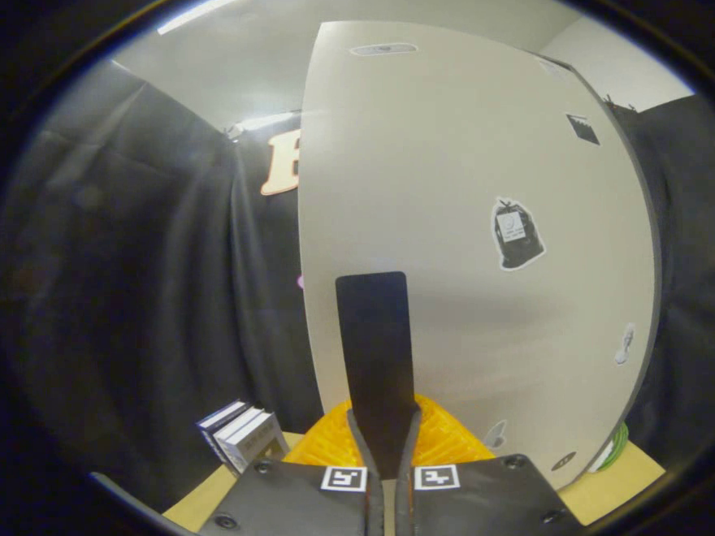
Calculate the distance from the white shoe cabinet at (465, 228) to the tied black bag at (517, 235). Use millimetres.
38 millimetres.
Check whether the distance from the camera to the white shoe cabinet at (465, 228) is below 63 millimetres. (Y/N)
N.
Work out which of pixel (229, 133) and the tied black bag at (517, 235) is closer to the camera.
The tied black bag at (517, 235).
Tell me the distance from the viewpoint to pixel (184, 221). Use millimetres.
591 millimetres.
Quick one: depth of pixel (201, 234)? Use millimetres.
655 millimetres.
